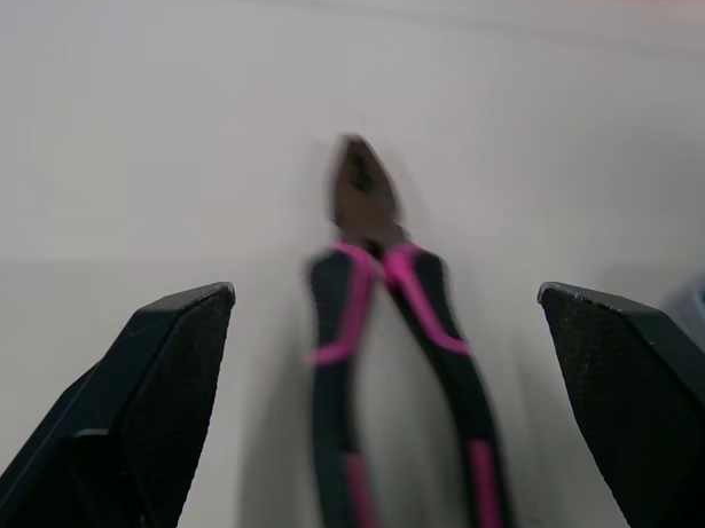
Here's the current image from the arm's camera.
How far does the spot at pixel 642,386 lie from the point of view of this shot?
around 2.7in
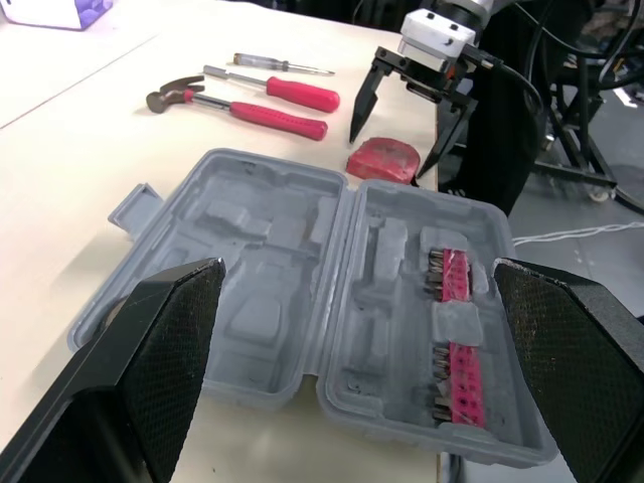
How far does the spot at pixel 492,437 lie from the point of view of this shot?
around 7.4in
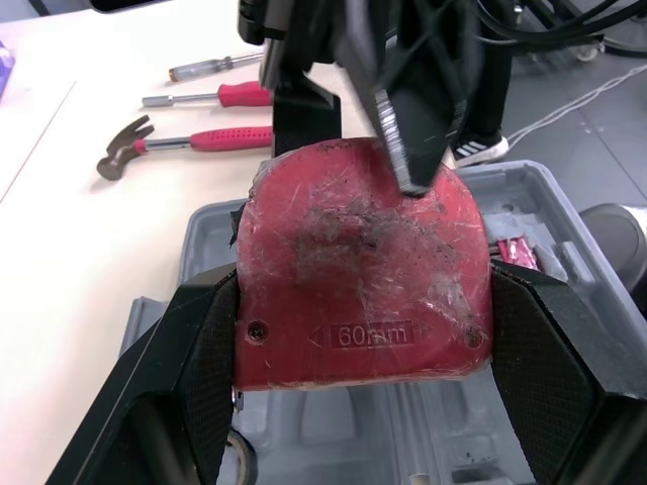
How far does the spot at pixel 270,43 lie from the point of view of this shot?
around 5.5in
